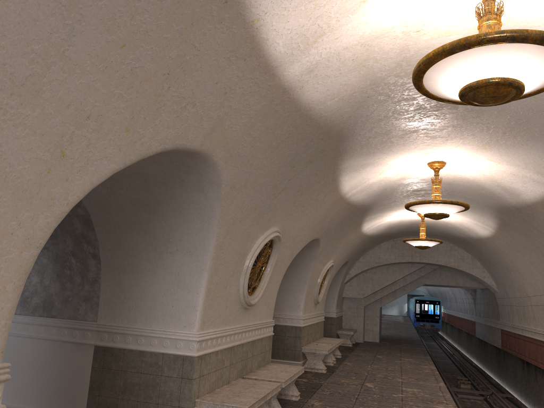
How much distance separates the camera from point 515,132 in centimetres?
595

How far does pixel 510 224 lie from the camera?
1012cm

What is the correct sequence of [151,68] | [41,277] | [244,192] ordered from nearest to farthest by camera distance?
[151,68] < [244,192] < [41,277]

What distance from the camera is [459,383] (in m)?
16.4

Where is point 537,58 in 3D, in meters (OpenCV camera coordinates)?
(1.59, -0.87, 2.82)

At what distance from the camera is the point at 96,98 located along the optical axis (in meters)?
2.70

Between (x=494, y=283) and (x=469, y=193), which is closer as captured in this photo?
(x=469, y=193)

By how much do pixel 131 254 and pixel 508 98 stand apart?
4.19 metres

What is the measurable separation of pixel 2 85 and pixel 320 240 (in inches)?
324

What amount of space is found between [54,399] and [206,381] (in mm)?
1801

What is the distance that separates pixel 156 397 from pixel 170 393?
17cm

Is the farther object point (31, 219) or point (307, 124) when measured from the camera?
point (307, 124)

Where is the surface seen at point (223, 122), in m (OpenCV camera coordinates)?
(-0.40, -0.68, 3.92)

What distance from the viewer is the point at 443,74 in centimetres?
309

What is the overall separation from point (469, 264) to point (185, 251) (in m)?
13.6

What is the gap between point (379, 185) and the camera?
28.9ft

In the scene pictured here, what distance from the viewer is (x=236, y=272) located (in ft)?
20.1

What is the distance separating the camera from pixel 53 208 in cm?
281

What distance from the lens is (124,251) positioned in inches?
217

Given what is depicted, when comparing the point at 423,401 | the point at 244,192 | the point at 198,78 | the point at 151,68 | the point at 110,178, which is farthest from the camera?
the point at 423,401

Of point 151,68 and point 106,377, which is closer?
point 151,68

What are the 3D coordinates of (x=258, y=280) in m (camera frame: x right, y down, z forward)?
(-0.20, 1.19, 7.35)

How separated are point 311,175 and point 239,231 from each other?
1.39 metres
